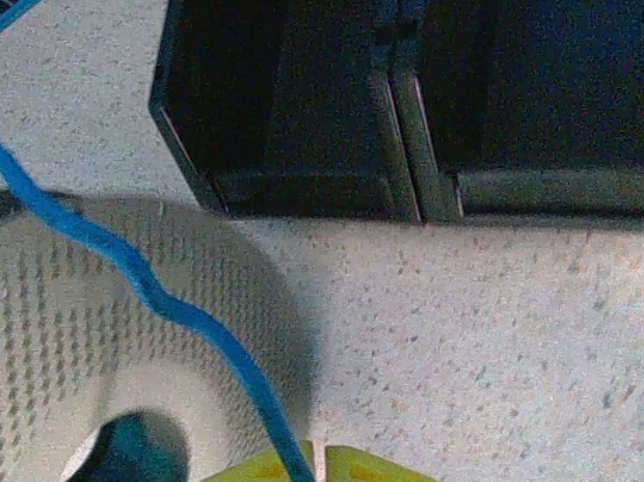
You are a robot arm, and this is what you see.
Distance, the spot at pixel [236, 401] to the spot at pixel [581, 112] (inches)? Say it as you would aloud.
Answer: seven inches
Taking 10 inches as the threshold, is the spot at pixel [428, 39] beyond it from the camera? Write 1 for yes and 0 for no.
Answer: 0
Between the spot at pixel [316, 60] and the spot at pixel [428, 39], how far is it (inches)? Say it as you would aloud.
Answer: five inches
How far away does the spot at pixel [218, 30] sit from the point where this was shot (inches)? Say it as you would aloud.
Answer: eleven inches
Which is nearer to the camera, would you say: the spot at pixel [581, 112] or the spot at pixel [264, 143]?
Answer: the spot at pixel [581, 112]
